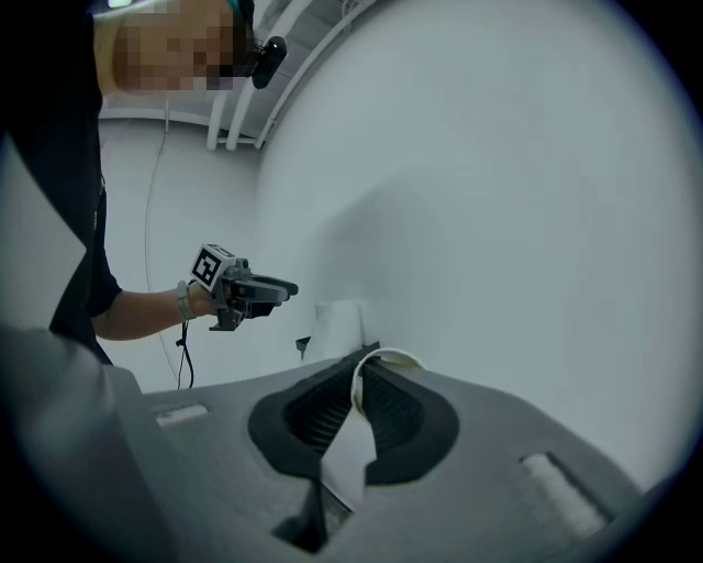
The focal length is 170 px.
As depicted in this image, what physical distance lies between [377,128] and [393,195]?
0.676 ft

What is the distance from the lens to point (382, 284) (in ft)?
1.032

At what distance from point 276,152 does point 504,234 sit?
1.343 m

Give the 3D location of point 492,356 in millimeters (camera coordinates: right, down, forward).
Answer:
(189, 105, 173)

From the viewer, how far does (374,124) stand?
32.5 cm

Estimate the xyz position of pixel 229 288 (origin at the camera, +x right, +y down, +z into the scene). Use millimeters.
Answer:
(-225, 18, 260)

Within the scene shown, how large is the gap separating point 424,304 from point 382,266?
106mm

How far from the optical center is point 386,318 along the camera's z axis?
0.307 m

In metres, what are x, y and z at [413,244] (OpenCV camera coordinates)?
(0.102, -0.058, 0.268)

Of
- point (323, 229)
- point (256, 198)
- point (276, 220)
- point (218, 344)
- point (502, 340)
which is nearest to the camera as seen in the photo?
point (502, 340)

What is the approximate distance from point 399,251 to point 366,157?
253 millimetres

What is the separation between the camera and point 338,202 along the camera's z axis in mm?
419

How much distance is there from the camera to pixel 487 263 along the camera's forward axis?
0.186m

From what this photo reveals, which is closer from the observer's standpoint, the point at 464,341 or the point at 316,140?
the point at 464,341

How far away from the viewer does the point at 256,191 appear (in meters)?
1.253

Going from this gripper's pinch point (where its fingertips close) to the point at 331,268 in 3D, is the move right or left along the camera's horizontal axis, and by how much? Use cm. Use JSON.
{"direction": "left", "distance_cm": 5.1}

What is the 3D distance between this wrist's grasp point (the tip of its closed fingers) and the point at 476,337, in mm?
199

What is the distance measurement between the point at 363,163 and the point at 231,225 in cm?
127.3

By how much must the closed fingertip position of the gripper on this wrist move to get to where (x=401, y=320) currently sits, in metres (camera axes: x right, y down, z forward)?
(0.092, 0.021, 0.175)

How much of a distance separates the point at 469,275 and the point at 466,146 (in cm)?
20.5

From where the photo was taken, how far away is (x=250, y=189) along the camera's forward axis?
1.258 meters

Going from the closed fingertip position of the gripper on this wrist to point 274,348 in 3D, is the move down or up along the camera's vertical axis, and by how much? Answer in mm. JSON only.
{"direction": "down", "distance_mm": 318}

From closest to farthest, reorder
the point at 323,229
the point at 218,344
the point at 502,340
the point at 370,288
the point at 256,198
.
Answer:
the point at 502,340
the point at 370,288
the point at 323,229
the point at 218,344
the point at 256,198

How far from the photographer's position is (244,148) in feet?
4.015

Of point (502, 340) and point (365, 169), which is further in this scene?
point (365, 169)

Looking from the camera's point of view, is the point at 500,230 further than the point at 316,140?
No

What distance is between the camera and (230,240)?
43.63 inches
